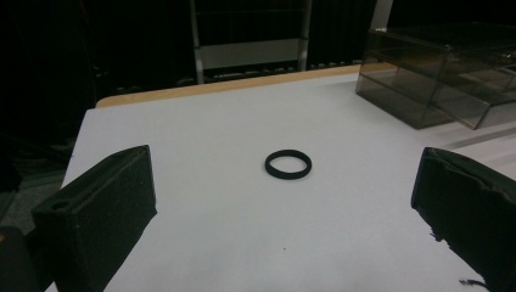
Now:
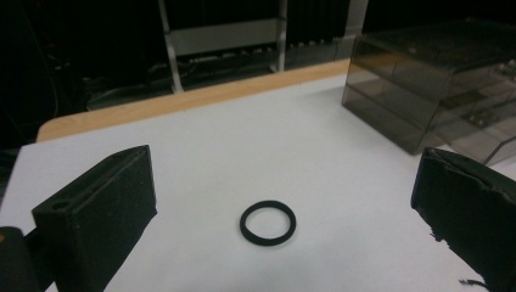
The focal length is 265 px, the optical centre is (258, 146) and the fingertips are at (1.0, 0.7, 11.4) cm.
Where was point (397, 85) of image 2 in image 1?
[402, 68]
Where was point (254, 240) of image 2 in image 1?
[277, 174]
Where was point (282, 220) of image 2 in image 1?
[300, 163]
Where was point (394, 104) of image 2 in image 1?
[400, 86]
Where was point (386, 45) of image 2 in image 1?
[396, 36]
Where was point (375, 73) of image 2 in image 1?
[384, 61]
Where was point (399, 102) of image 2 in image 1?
[405, 84]
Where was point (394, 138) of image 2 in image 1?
[402, 117]
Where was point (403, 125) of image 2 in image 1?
[408, 104]
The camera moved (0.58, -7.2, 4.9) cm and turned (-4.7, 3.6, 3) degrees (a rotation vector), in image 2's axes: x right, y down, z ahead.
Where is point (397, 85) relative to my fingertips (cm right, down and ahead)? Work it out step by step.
Match in image 1: (402, 68)
Lens distortion: small
Without the rotation = (402, 68) rotated by (4.7, -3.6, -3) degrees = (380, 40)
Parallax in y = 40 - 85 = -45 px
Pixels from centre = 40 - 146 = -106 px
Depth = (focal length · move down - pixels from centre · move ahead) / parallax = (265 · (-7.2) - (-106) · 4.9) / (-45) = (-1908 - (-519.4)) / (-45) = -1388.6 / (-45) = 30.9 cm
Right of the camera ≈ 16.4 cm
Down from the camera ≈ -7.1 cm
From the fingertips = (right, down, depth) - fingertips = (16.4, -7.1, 30.9) - (1.0, 0.7, 11.4) = (15.4, -7.8, 19.5) cm
Between the fingers? no
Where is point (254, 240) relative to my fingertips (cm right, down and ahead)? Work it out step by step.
Match in image 1: (277, 174)
Lens distortion: small
Without the rotation = (277, 174) rotated by (4.7, -3.6, -3) degrees = (261, 152)
Parallax in y = 152 - 240 = -88 px
Pixels from centre = 152 - 146 = 6 px
Depth = (focal length · move down - pixels from centre · move ahead) / parallax = (265 · (-7.2) - 6 · 4.9) / (-88) = (-1908 - 29.4) / (-88) = -1937.4 / (-88) = 22.0 cm
Right of the camera = (x - centre x) · depth / focal length = (254 - 258) · 22.0 / 265 = -0.3 cm
Down from the camera = (y - centre y) · depth / focal length = (240 - 146) · 22.0 / 265 = 7.8 cm
From the fingertips = (right, down, depth) - fingertips = (-0.3, 7.8, 22.0) - (1.0, 0.7, 11.4) = (-1.3, 7.1, 10.6) cm
Between the fingers? no
